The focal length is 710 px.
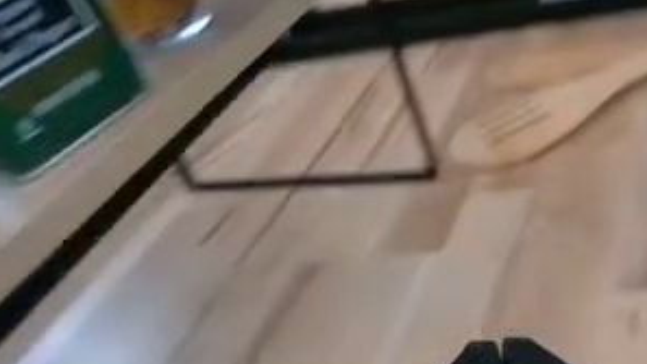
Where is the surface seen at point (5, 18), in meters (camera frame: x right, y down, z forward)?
(-0.094, -0.048, 0.231)

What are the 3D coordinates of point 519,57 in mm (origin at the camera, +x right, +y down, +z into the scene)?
(150, -94, 534)

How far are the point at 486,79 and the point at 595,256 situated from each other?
23.0 centimetres

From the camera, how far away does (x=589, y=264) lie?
32.2 centimetres

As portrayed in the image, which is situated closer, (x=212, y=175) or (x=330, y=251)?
(x=330, y=251)

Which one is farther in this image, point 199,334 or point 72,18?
point 199,334

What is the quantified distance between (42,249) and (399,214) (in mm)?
242

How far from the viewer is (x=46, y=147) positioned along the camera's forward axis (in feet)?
0.792

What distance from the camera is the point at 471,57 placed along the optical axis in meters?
0.571

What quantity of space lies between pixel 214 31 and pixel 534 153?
208mm

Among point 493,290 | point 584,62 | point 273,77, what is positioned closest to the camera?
point 493,290

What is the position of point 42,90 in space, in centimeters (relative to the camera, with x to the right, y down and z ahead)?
(-8.7, -2.8, 24.0)

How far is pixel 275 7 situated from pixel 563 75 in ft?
0.814

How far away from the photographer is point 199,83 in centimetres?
27.6

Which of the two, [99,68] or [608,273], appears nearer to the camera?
[99,68]

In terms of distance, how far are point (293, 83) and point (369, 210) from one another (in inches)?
10.19

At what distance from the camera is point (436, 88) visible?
21.52 inches

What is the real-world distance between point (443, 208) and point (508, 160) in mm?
50

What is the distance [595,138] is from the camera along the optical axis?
1.344 ft

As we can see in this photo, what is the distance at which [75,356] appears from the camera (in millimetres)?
424

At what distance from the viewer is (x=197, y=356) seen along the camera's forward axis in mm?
379

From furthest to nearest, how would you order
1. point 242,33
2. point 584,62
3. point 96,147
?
point 584,62, point 242,33, point 96,147

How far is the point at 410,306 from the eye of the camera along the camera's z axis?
1.140 feet
